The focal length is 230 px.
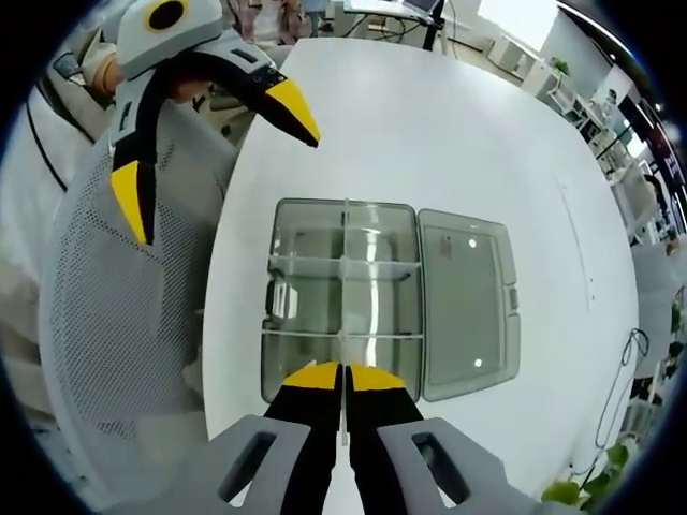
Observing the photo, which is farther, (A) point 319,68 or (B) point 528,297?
(A) point 319,68

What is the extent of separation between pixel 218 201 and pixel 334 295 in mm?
186

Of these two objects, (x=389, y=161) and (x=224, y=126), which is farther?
(x=224, y=126)

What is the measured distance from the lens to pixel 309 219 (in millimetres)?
204

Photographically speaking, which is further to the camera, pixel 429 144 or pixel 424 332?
pixel 429 144

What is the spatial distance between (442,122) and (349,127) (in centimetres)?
15.6

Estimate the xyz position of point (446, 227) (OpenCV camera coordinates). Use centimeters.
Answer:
(9.6, -3.2, 19.7)

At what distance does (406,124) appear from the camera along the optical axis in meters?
0.277

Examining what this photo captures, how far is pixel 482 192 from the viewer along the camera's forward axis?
249 mm

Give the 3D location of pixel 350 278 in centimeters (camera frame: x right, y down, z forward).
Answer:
(0.6, 1.5, 20.6)

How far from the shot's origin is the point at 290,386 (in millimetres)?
78

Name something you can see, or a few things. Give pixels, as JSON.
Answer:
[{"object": "thin clear divider", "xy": [348, 291]}]

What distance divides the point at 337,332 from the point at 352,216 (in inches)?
4.05

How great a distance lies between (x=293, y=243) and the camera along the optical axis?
21.5cm

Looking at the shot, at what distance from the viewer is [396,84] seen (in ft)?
1.037

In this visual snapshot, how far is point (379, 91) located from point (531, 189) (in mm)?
304

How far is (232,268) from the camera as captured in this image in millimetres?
205

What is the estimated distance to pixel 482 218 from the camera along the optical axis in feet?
0.779
